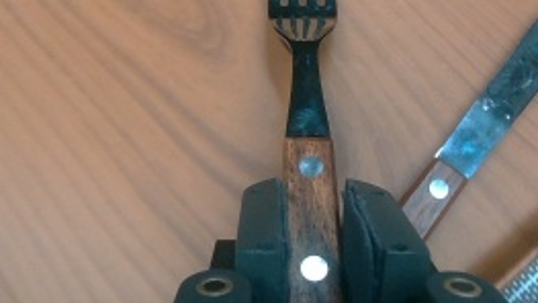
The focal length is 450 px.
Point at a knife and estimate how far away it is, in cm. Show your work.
Pixel: (534, 58)
Edge pixels: (493, 79), (526, 104)
Span in the image = √((526 - 493)² + (104 - 79)²) = 41 px
Real span ≈ 1.4 cm
Depth = focal length · real span / span in the image = 450 · 1.4 / 41 = 15.4 cm
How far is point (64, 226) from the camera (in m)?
0.144
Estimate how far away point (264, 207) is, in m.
0.092
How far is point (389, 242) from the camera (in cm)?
7.8
